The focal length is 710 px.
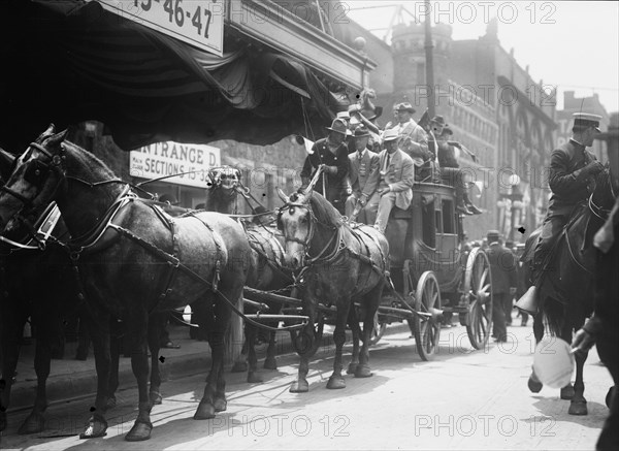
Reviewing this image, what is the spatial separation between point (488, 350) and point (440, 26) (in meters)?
37.8

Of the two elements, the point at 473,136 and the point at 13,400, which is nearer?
the point at 13,400

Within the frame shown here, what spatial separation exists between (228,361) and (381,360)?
4.01 meters

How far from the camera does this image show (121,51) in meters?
7.80

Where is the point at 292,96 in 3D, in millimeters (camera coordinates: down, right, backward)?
(-1816, -240, -10031)

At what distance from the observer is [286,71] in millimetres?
9492

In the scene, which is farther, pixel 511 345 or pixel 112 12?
pixel 511 345

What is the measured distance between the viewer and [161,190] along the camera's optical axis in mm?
15859

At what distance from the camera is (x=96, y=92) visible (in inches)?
346

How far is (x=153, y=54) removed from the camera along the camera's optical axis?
26.2 ft

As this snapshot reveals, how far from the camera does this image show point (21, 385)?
725 cm

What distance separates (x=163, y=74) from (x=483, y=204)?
1612 inches

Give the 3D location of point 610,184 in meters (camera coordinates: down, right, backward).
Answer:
(-0.37, 2.73, -6.46)

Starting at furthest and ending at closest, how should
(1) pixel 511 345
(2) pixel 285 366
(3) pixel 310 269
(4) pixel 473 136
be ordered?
(4) pixel 473 136, (1) pixel 511 345, (2) pixel 285 366, (3) pixel 310 269

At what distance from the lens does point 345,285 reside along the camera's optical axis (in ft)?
28.2

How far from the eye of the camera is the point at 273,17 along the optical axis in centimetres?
970

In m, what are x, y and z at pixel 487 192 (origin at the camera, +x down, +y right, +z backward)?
(-2.20, 11.88, -47.56)

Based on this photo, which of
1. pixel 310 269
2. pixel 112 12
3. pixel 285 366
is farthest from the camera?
pixel 285 366

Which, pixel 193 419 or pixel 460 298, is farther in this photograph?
pixel 460 298

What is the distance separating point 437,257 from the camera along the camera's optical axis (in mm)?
11391

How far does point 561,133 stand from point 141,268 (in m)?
73.1

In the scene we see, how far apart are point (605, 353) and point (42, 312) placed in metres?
4.86

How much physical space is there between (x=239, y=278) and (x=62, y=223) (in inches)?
70.0
